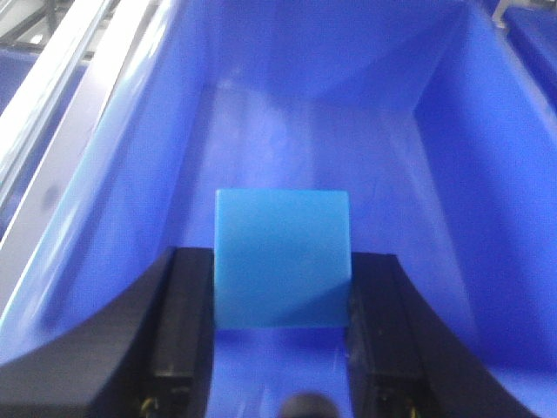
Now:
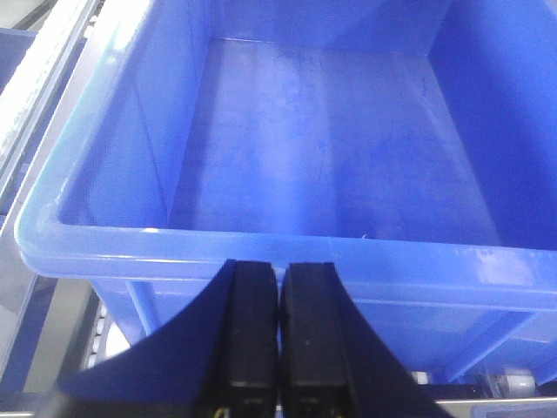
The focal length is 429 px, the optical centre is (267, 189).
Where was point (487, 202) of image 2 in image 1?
[463, 271]
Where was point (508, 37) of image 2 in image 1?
[488, 114]
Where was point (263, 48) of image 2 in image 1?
[254, 98]
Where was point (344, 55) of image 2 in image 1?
[332, 108]
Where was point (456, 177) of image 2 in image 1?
[434, 242]
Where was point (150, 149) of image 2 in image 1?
[135, 220]
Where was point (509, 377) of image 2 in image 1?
out of view
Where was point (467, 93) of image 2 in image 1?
[448, 158]
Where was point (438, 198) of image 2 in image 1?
[416, 264]
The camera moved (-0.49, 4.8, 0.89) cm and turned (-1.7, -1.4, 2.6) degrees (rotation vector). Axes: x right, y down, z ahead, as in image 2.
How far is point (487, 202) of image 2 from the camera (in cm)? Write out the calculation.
Same point in image 1: (463, 271)
Lens distortion: small
Without the rotation = (463, 271) rotated by (1.7, 1.4, -2.6) degrees = (478, 250)
Parallax in y = 250 - 202 = 48 px
Pixels from centre = 250 - 189 = 61 px
Depth = (focal length * move down - pixels from centre * move ahead) / parallax = (429 * 4.8 - 61 * 0.89) / 48 = (2059.2 - 54.29) / 48 = 2004.91 / 48 = 41.8 cm
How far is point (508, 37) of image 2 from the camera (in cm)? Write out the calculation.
Same point in image 1: (488, 114)
Lens distortion: small
Without the rotation = (488, 114) rotated by (1.7, 1.4, -2.6) degrees = (499, 89)
Parallax in y = 89 - 37 = 52 px
Pixels from centre = 89 - 189 = -100 px
Depth = (focal length * move down - pixels from centre * move ahead) / parallax = (429 * 4.8 - (-100) * 0.89) / 52 = (2059.2 - (-89)) / 52 = 2148.2 / 52 = 41.3 cm
